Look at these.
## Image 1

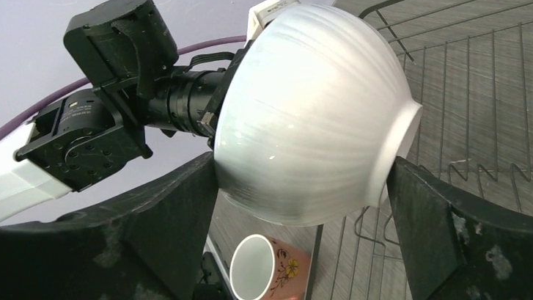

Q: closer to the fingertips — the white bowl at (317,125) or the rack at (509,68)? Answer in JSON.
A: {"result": "white bowl"}
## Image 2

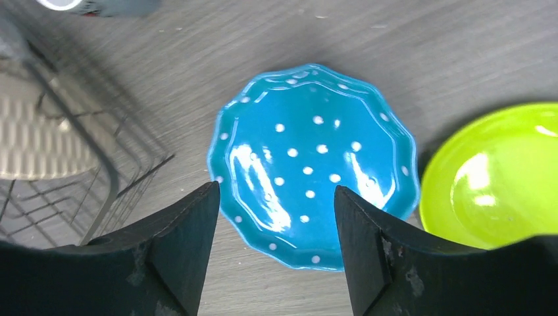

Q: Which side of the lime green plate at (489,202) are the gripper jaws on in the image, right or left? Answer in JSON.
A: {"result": "left"}
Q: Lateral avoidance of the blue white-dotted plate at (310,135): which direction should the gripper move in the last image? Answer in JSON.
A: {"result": "left"}
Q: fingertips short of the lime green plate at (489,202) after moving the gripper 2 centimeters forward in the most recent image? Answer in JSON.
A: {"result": true}
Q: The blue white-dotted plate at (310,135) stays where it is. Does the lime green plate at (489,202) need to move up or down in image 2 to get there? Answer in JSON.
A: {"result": "up"}
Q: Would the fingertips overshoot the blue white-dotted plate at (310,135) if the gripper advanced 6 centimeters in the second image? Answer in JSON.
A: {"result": false}
